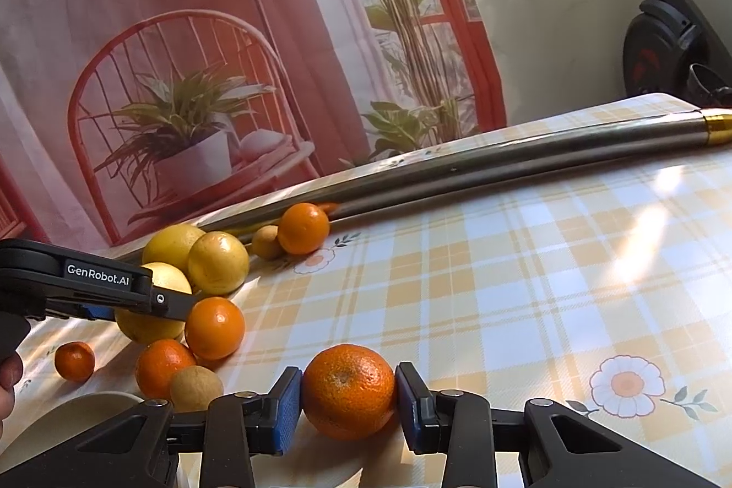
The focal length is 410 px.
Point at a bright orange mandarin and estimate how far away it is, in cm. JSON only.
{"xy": [350, 391], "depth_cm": 12.2}
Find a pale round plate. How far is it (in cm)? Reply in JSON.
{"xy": [65, 418], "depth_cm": 19.0}
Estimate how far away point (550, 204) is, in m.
0.236
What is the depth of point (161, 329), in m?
0.239
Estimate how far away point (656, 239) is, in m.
0.173
